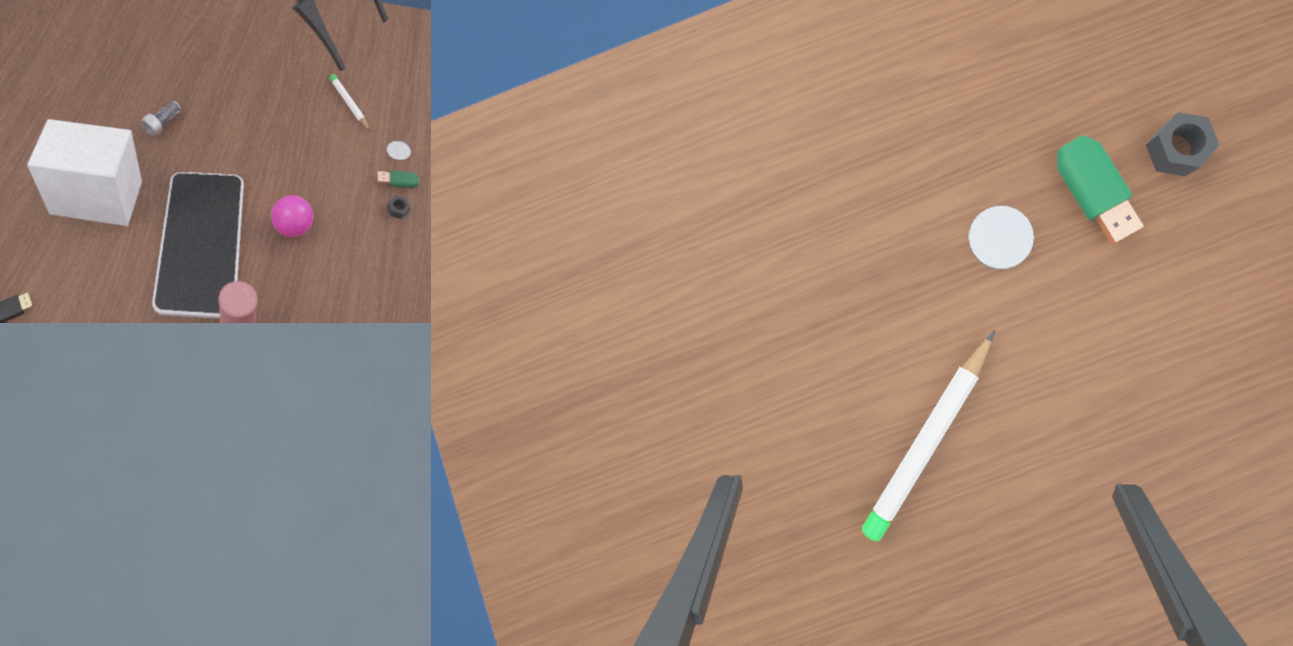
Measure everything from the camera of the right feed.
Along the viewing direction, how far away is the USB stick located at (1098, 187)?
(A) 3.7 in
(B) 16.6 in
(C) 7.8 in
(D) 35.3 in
C
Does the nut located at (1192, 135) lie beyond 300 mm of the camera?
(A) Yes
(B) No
B
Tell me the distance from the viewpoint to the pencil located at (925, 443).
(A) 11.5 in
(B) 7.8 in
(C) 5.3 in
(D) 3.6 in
B
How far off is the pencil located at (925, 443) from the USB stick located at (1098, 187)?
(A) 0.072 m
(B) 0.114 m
B
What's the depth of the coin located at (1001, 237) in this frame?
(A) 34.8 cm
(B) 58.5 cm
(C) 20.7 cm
C
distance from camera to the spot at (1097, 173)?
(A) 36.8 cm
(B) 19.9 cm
B
